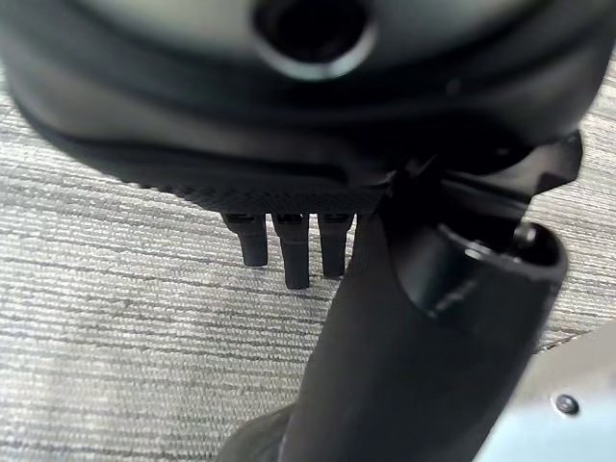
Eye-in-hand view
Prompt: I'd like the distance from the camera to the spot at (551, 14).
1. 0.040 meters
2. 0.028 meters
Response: 1

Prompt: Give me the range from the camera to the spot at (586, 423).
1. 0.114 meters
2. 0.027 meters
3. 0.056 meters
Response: 1

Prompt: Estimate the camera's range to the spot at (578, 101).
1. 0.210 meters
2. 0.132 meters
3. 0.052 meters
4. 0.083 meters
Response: 3

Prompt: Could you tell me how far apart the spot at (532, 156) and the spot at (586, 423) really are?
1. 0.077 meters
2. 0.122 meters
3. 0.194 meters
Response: 2

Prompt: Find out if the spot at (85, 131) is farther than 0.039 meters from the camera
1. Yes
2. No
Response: 1

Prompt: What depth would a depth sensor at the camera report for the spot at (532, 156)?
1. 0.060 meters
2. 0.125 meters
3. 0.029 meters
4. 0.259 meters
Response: 1

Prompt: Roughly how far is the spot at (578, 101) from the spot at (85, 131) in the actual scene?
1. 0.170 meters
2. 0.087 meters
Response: 2

